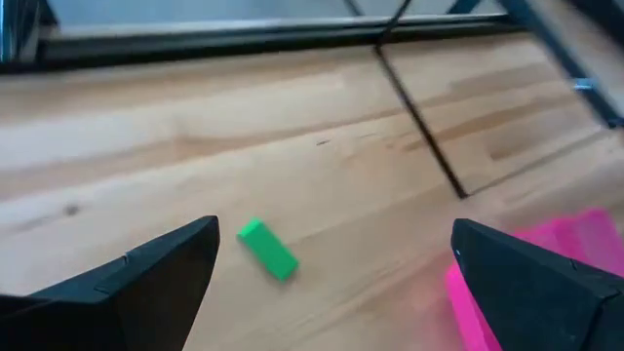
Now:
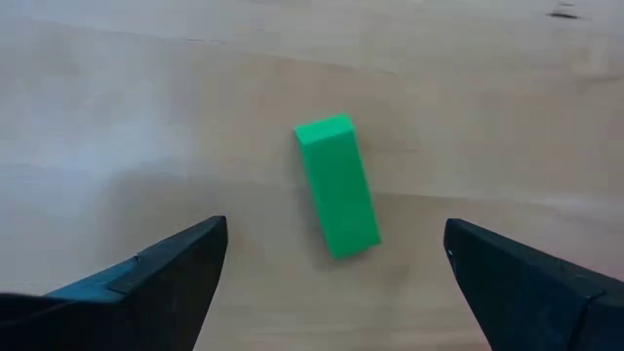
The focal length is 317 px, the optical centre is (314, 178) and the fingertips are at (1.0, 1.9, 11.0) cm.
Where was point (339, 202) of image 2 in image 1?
[270, 253]
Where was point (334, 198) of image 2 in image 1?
[267, 252]
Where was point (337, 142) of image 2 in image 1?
[258, 228]
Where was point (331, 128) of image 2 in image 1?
[252, 225]
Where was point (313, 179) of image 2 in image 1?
[254, 249]
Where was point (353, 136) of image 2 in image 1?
[264, 223]
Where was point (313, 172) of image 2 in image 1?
[252, 245]
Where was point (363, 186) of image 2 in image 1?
[278, 243]
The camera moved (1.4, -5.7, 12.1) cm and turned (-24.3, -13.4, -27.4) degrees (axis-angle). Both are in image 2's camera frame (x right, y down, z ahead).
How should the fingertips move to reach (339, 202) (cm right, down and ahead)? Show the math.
Same point in image 1: (270, 253)
Lens distortion: small
With the camera's turn undone = (270, 253) rotated by (24.3, 13.4, 27.4) degrees = (346, 110)
Parallax in y = 110 - 202 = -92 px
Pixels from centre = 110 - 178 = -68 px
Depth = (focal length * move down - pixels from centre * move ahead) / parallax = (317 * (-5.7) - (-68) * 12.1) / (-92) = (-1806.9 - (-822.8)) / (-92) = -984.1 / (-92) = 10.7 cm
Right of the camera = (x - centre x) * depth / focal length = (339 - 314) * 10.7 / 317 = 0.8 cm
Down from the camera = (y - centre y) * depth / focal length = (202 - 178) * 10.7 / 317 = 0.8 cm
Offset = (right, down, depth) - fingertips = (0.8, 0.8, 10.7) - (1.0, 1.9, 11.0) = (-0.2, -1.1, -0.3) cm
Between the fingers? maybe
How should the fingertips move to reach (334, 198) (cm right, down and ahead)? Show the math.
Same point in image 1: (267, 252)
Lens distortion: small
With the camera's turn undone = (267, 252) rotated by (24.3, 13.4, 27.4) degrees = (343, 108)
Parallax in y = 108 - 198 = -90 px
Pixels from centre = 108 - 178 = -70 px
Depth = (focal length * move down - pixels from centre * move ahead) / parallax = (317 * (-5.7) - (-70) * 12.1) / (-90) = (-1806.9 - (-847)) / (-90) = -959.9 / (-90) = 10.7 cm
Right of the camera = (x - centre x) * depth / focal length = (334 - 314) * 10.7 / 317 = 0.7 cm
Down from the camera = (y - centre y) * depth / focal length = (198 - 178) * 10.7 / 317 = 0.7 cm
Offset = (right, down, depth) - fingertips = (0.7, 0.7, 10.7) - (1.0, 1.9, 11.0) = (-0.3, -1.2, -0.3) cm
Between the fingers? maybe
